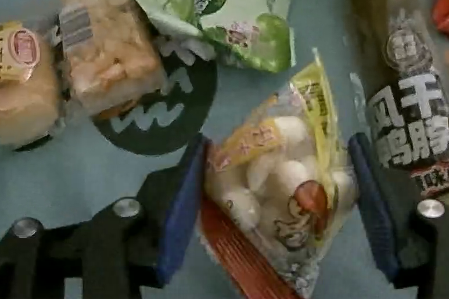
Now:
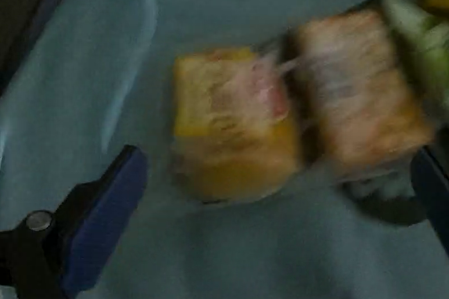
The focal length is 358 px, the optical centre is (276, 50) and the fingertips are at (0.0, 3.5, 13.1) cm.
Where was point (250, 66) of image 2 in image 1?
[16, 30]
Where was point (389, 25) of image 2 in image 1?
out of view
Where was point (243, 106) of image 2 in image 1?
[4, 58]
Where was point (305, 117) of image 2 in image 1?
[57, 64]
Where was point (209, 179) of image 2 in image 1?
out of view
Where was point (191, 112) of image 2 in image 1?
out of view
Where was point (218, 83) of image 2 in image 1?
out of view
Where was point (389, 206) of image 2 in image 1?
[145, 136]
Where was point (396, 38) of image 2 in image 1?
out of view
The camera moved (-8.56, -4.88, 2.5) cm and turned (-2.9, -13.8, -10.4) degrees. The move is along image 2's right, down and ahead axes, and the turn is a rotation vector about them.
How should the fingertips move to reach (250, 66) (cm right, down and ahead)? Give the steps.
Match in image 1: (16, 30)
Lens distortion: too large to triangulate
Depth by eye ≈ 16.1 cm
Right of the camera = (x - centre x) · depth / focal length = (250 - 276) · 16.1 / 358 = -1.2 cm
Down from the camera = (y - centre y) · depth / focal length = (66 - 50) · 16.1 / 358 = 0.7 cm
From the fingertips = (right, down, depth) - fingertips = (-1.2, 0.7, 16.1) - (0.0, 3.5, 13.1) = (-1.2, -2.8, 3.0) cm
Between the fingers? no
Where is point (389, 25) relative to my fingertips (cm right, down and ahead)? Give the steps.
Match in image 1: out of view, so can't triangulate
Depth by eye ≈ 18.0 cm
Right of the camera ≈ 5.9 cm
Down from the camera ≈ -1.3 cm
From the fingertips = (right, down, depth) - fingertips = (5.9, -1.3, 18.0) - (0.0, 3.5, 13.1) = (5.9, -4.8, 4.9) cm
Between the fingers? no
